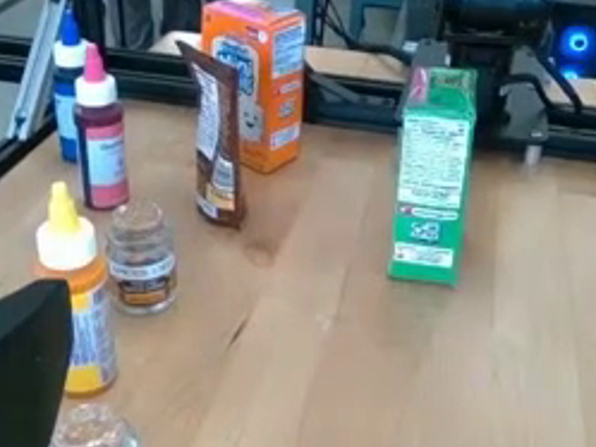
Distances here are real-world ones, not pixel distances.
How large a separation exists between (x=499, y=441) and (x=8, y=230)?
1.144 ft

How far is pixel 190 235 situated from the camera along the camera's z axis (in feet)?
1.771

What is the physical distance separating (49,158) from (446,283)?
334 mm

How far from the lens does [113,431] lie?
1.046 feet

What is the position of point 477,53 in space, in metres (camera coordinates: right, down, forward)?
(0.146, -0.139, 0.632)

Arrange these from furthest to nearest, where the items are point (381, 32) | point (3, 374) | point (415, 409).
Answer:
point (381, 32), point (415, 409), point (3, 374)

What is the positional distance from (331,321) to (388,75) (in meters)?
0.386

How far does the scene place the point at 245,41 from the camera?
0.568 m

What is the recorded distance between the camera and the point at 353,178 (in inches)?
24.28

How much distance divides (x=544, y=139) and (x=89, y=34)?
416mm

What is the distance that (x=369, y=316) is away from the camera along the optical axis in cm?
47.4

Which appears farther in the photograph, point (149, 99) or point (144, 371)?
point (149, 99)

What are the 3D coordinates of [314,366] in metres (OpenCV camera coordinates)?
(0.009, 0.079, 0.436)

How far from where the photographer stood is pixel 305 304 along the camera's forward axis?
48.2 centimetres

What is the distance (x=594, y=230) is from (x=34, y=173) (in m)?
0.425

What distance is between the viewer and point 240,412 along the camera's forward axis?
0.406 metres

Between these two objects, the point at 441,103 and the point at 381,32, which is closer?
the point at 441,103

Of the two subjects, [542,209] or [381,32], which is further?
[381,32]

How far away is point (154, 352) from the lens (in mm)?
439

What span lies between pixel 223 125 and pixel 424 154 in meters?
0.136

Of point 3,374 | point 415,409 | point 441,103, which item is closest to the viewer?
point 3,374

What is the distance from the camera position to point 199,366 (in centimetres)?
43.2

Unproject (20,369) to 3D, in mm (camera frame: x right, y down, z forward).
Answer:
(-32, 17, 89)
